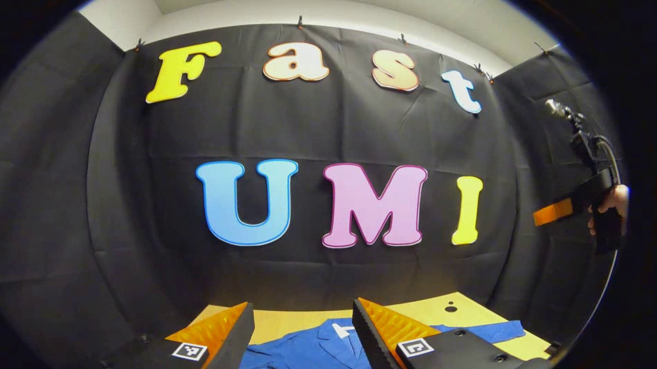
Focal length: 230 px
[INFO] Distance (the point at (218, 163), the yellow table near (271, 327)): 661 millimetres
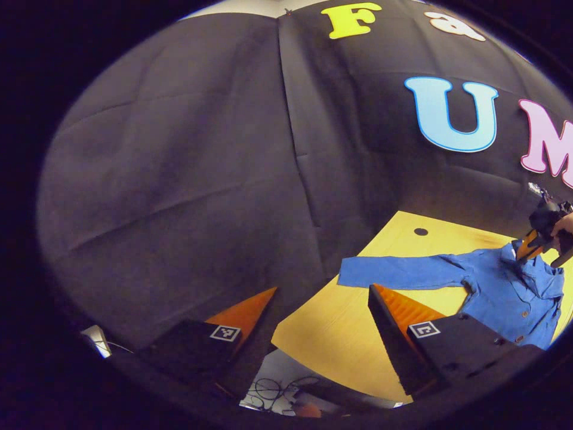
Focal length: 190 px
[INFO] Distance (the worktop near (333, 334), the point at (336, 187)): 626 millimetres
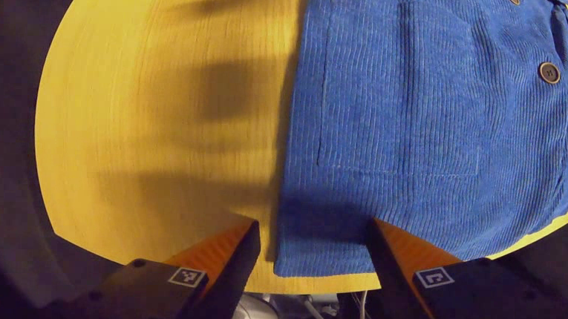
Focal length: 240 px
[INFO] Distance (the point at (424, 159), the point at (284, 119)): 94 millimetres
